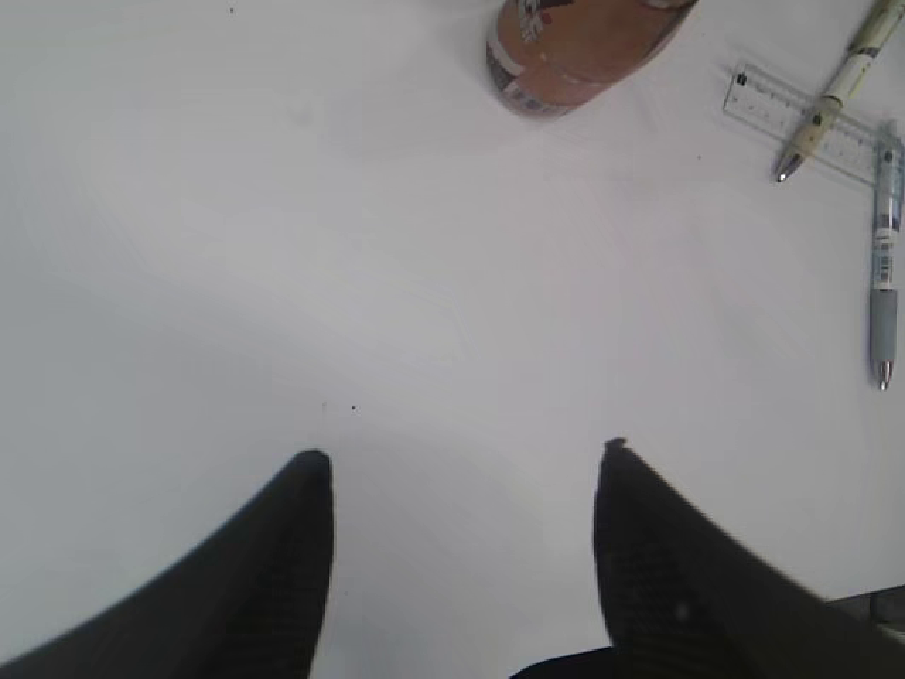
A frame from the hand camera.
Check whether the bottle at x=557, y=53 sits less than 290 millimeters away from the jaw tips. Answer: Yes
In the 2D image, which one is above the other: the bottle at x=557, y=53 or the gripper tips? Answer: The bottle at x=557, y=53 appears above the gripper tips in the 2D image.
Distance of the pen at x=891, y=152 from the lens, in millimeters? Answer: The depth at the pen at x=891, y=152 is 384 millimeters.
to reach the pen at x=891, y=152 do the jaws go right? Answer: Yes
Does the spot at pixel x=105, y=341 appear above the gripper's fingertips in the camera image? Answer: Yes.
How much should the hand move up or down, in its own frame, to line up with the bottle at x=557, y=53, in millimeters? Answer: The up/down offset of the bottle at x=557, y=53 from the tool axis, in the tool frame, is 71 millimeters up.
